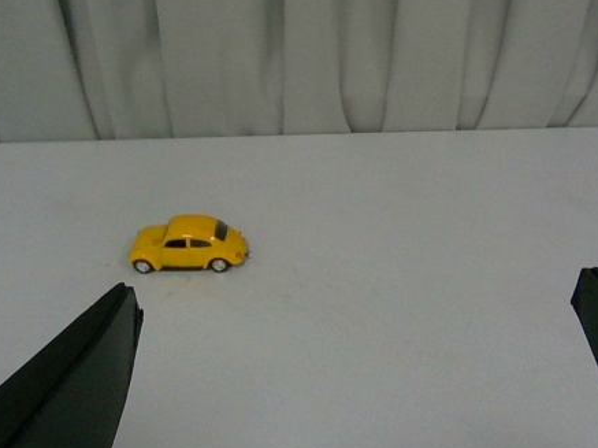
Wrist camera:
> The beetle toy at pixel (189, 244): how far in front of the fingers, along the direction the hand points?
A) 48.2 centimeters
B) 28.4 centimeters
B) 28.4 centimeters
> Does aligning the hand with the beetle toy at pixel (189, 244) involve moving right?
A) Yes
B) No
B) No
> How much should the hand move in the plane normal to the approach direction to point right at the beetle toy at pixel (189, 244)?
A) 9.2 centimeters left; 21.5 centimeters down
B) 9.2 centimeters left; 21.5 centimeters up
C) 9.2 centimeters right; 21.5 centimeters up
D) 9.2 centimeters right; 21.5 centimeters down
A) 9.2 centimeters left; 21.5 centimeters down
